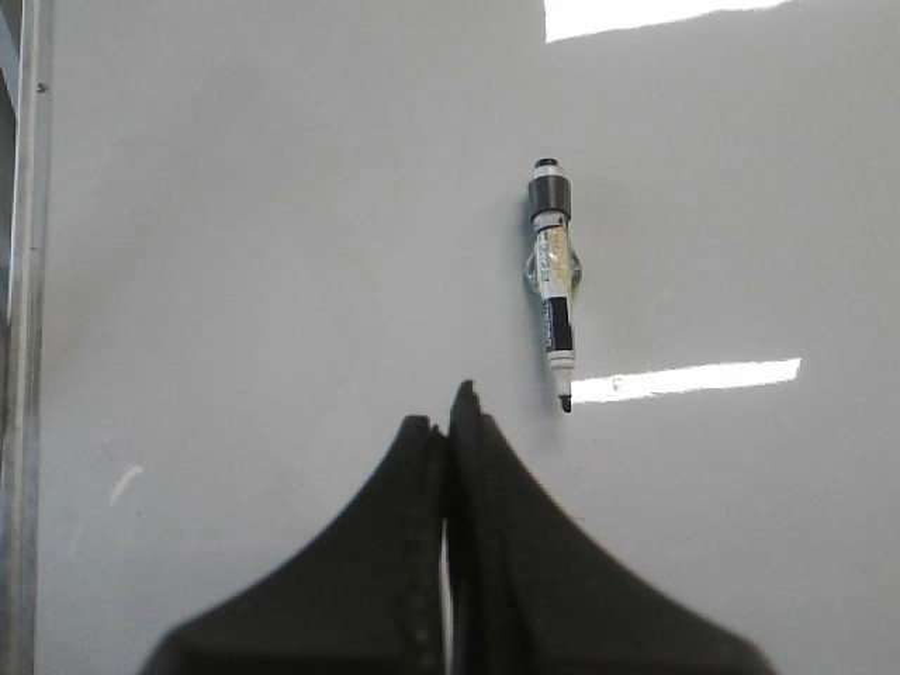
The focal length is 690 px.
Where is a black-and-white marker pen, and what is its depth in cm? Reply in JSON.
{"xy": [553, 283], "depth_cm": 35.4}
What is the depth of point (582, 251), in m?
0.38
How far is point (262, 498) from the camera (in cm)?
37.1
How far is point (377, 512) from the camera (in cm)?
8.8
